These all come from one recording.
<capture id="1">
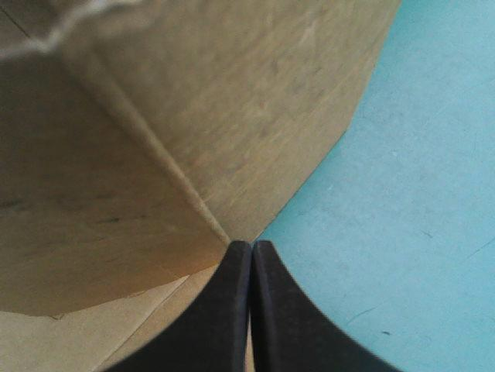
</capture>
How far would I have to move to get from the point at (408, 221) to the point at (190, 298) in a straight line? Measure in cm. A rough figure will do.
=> roughly 12 centimetres
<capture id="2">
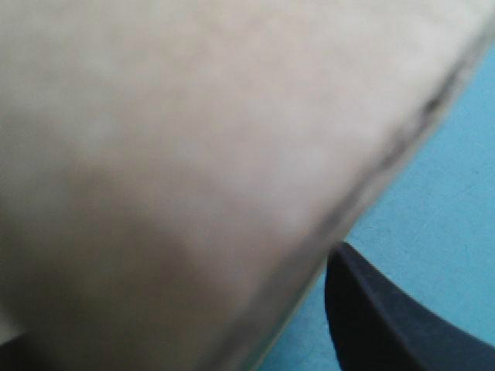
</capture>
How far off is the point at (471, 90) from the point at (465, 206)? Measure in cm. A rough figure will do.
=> 9 centimetres or so.
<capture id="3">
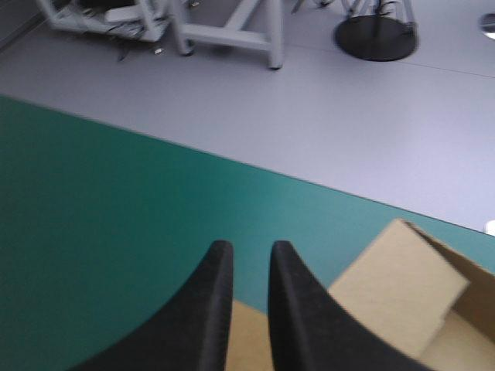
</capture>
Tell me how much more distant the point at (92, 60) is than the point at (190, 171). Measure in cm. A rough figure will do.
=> By about 120 centimetres.
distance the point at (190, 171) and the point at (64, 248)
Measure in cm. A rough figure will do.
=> Approximately 23 centimetres.
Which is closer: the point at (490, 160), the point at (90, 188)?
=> Looks like the point at (90, 188).
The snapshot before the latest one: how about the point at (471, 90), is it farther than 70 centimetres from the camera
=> no
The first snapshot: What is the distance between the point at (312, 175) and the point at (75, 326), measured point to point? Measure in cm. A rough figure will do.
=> 15 centimetres
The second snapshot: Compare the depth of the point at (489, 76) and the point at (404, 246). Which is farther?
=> The point at (489, 76), it's more distant.
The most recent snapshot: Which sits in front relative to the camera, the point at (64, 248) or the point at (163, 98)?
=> The point at (64, 248) sits closer.
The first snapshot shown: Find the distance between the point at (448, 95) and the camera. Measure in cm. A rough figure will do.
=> Roughly 23 centimetres.
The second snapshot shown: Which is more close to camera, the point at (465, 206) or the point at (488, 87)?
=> The point at (465, 206), it seems.
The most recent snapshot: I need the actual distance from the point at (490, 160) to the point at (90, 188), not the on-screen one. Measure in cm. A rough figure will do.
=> Roughly 127 centimetres in a straight line.
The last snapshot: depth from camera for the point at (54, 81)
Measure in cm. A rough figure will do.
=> I'd say 177 centimetres.
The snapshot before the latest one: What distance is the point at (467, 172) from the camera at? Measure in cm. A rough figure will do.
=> It's about 24 centimetres away.
